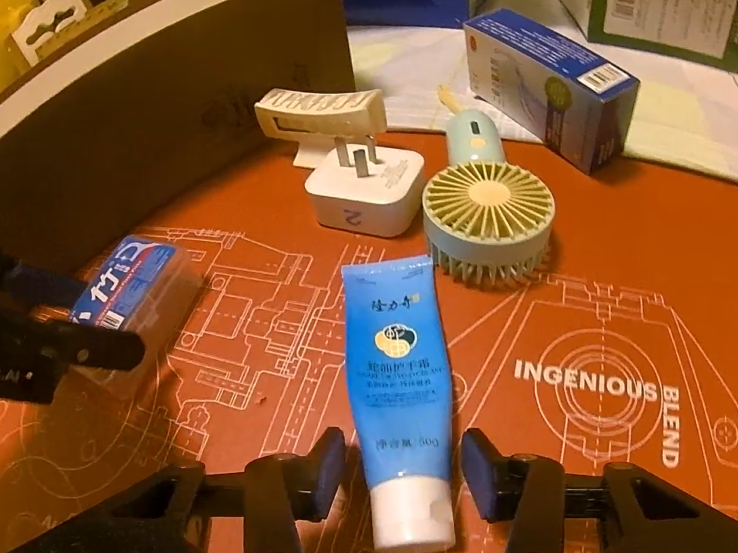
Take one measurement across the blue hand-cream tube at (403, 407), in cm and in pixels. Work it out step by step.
Real size: about 3.4 cm
Opposite edges: (352, 414), (451, 401)
Apparent size = sqrt((451 - 352)^2 + (414 - 401)^2) = 100 px
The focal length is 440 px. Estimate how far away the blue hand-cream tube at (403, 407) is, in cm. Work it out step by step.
Depth = focal length * real size / apparent size = 440 * 3.4 / 100 = 15.0 cm
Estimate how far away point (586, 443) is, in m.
0.16
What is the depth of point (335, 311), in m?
0.21
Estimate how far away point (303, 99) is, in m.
0.25
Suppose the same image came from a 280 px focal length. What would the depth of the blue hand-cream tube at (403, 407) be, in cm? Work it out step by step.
Depth = focal length * real size / apparent size = 280 * 3.4 / 100 = 9.5 cm
